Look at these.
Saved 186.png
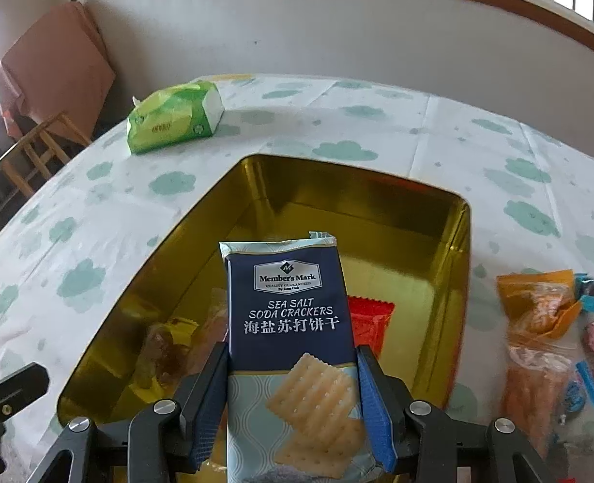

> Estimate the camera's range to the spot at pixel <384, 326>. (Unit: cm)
approx. 16.4 centimetres
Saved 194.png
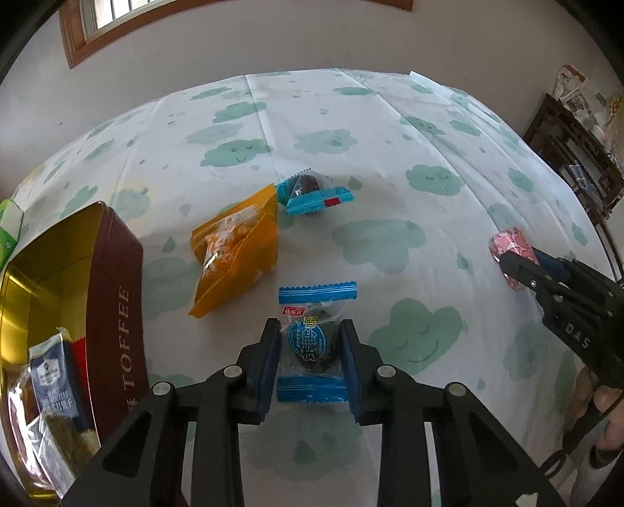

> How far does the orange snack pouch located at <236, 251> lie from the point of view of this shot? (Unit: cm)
approx. 11.7 centimetres
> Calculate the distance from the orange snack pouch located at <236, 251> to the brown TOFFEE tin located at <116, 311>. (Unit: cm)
approx. 7.9 centimetres
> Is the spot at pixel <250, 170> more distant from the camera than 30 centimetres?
no
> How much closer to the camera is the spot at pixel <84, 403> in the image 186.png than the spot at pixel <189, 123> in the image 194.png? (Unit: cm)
11.7 centimetres
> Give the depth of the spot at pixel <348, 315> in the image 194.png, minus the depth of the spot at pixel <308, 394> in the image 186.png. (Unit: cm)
3.8 centimetres
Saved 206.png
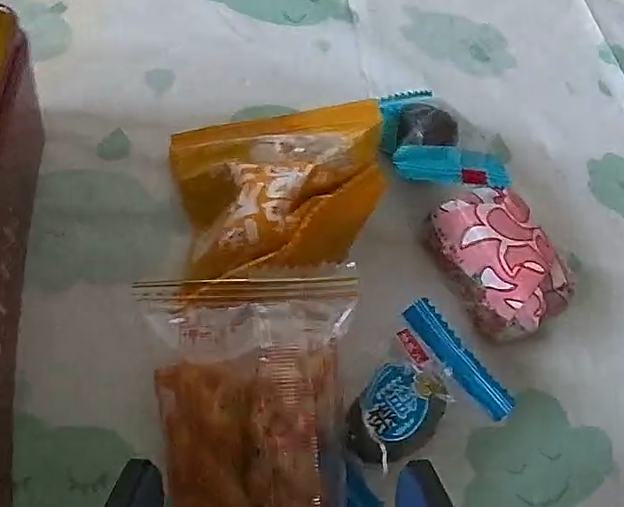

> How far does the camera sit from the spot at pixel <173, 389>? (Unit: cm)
approx. 12.2 centimetres
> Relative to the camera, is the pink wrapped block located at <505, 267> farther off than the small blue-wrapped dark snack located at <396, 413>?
yes
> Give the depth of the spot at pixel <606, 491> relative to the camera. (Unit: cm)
approx. 16.5 centimetres
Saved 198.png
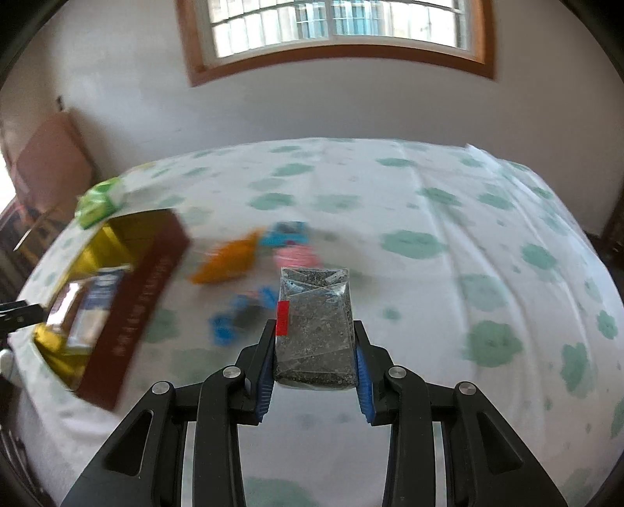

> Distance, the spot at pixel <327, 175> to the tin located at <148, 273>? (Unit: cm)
approx. 29.3 centimetres
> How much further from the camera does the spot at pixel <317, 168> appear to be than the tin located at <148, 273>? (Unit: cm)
approx. 16.5 centimetres
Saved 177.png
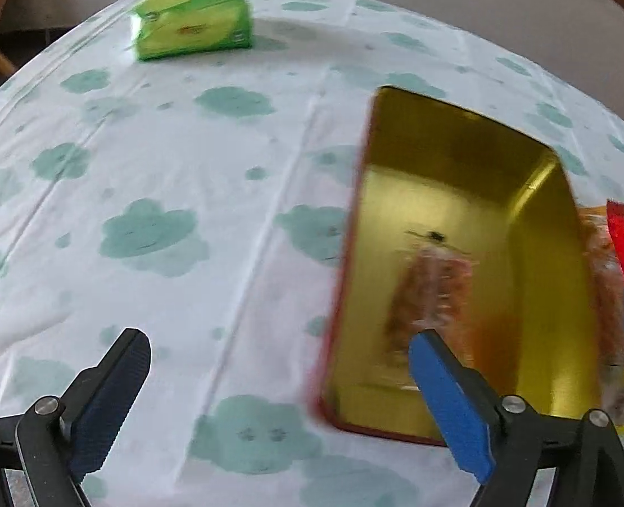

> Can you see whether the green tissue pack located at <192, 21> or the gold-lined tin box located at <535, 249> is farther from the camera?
the green tissue pack
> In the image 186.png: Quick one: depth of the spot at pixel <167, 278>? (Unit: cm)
approx. 18.3 centimetres
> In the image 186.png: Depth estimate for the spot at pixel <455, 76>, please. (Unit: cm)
approx. 85.5 centimetres
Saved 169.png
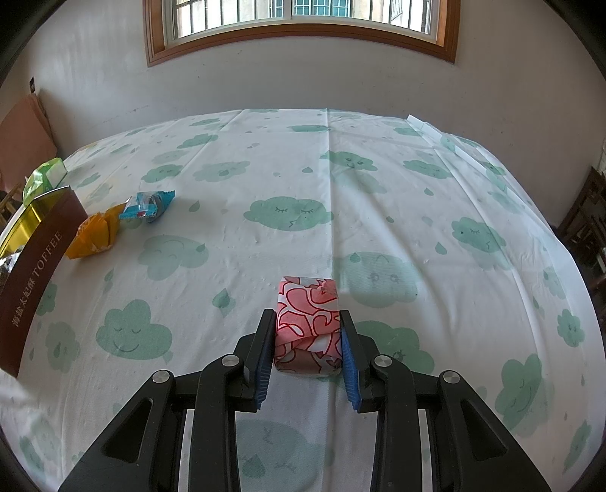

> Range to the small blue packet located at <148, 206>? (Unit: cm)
approx. 16.3 centimetres
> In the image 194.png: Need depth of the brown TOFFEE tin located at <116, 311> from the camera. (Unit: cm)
approx. 9.9 centimetres
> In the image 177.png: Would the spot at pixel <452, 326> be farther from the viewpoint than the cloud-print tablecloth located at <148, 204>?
no
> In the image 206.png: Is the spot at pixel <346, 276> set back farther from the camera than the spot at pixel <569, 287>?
no
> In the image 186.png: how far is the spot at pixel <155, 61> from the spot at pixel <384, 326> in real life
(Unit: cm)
approx. 197.7 centimetres
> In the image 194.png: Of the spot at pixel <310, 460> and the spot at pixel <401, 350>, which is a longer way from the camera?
the spot at pixel <401, 350>
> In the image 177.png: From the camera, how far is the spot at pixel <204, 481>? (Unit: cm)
approx. 14.5 centimetres
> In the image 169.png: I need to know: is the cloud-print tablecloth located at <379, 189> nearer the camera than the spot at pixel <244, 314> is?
no
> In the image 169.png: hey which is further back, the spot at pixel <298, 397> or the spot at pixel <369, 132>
the spot at pixel <369, 132>
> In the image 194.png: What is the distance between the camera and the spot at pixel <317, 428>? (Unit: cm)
approx. 10.4 centimetres
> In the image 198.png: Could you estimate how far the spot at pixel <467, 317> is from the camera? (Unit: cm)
approx. 17.7 centimetres
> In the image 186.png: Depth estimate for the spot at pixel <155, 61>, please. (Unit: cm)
approx. 145.2 centimetres
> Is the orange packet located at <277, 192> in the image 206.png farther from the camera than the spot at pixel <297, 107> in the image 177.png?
no
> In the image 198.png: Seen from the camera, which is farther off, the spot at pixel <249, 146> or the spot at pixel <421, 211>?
the spot at pixel <249, 146>
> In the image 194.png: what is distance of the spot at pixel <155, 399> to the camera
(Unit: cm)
approx. 5.5 centimetres
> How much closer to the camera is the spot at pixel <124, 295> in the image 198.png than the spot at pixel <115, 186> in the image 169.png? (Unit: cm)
5.5 centimetres
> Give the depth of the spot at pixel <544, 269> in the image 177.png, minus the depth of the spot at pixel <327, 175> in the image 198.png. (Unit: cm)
-13.1 centimetres
